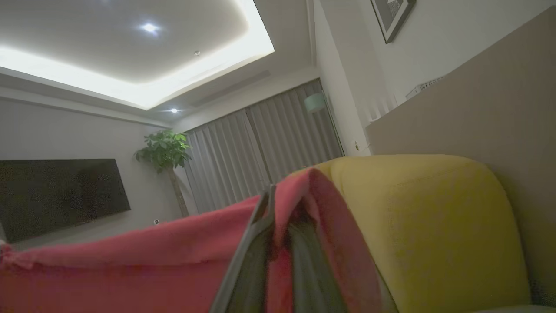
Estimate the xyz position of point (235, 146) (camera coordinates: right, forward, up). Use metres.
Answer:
(-0.832, 4.136, 0.527)

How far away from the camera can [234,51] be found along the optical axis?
2.842 metres

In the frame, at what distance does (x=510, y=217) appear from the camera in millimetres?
476

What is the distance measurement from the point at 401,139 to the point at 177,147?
338.9cm

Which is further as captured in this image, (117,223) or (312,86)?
(312,86)

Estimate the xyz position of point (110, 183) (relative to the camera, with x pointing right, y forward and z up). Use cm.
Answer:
(-211.1, 265.7, -11.7)

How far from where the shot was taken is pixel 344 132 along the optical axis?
2.876 m

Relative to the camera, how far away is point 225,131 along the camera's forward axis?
4168 millimetres

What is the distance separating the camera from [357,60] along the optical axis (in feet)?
5.881

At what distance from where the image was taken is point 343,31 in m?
1.809

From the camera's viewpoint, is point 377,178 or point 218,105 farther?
point 218,105

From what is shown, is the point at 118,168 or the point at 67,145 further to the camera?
the point at 118,168

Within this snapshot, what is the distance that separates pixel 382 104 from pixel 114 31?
2561mm

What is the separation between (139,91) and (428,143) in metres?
3.623

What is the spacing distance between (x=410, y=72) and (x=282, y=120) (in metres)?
2.763

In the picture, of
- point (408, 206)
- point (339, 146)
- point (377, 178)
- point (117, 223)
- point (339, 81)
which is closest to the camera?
point (408, 206)

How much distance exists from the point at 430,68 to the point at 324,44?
62.54 inches

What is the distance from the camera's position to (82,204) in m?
2.263

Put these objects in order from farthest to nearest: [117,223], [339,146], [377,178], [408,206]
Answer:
[339,146], [117,223], [377,178], [408,206]

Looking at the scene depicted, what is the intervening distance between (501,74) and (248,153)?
149.60 inches

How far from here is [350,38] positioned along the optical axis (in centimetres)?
180.0

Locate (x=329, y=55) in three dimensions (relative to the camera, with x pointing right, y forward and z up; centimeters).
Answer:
(54.0, 224.3, 125.2)

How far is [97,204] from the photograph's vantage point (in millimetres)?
2418
